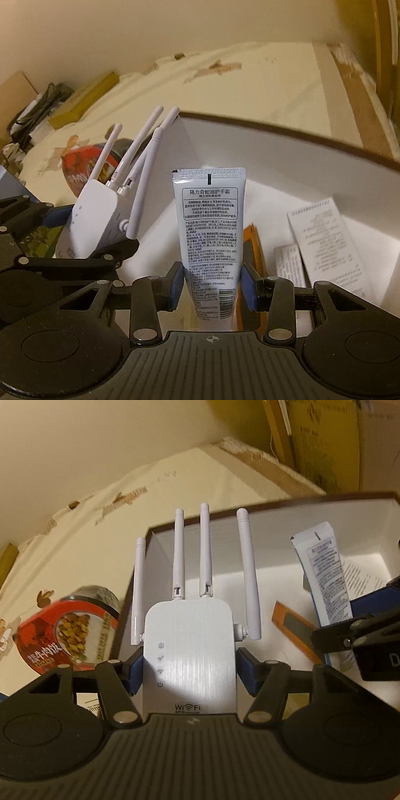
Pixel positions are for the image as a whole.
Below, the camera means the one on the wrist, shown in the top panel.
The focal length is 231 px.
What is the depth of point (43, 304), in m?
0.09
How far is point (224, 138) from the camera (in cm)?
29.6
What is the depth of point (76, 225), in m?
0.18
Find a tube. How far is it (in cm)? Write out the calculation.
Location: (210, 228)
Endpoints: (180, 249), (242, 249)
Apparent size = 242 - 180 = 62 px
Actual size ≈ 3.7 cm
Depth = focal length · actual size / apparent size = 231 · 3.7 / 62 = 13.8 cm
